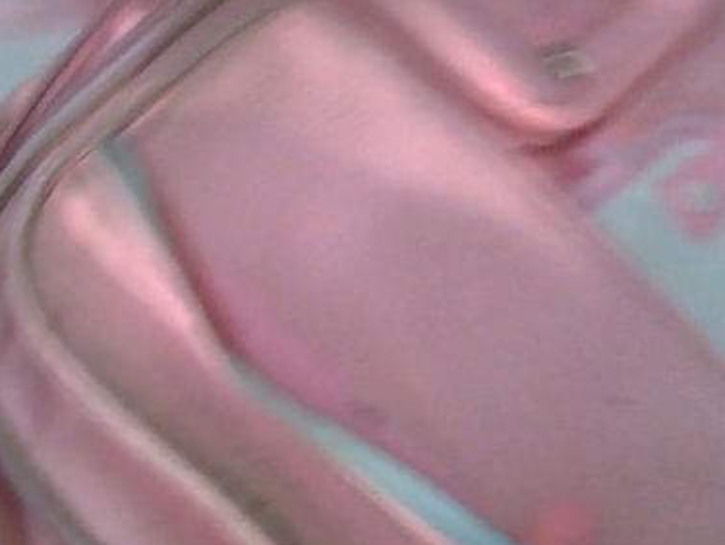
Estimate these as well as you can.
Operator: Say the depth of pixel (397, 140).
Options: 11.6 cm | 16.8 cm | 35.8 cm | 24.5 cm
Robot: 24.5 cm
Operator: Of pixel (571, 430) and pixel (285, 55), which has the smaller depth?
Options: pixel (285, 55) | pixel (571, 430)
Robot: pixel (571, 430)
Operator: Checking: how far is pixel (714, 482) from my camera right now?
Options: 10.3 cm | 22.1 cm
Robot: 22.1 cm
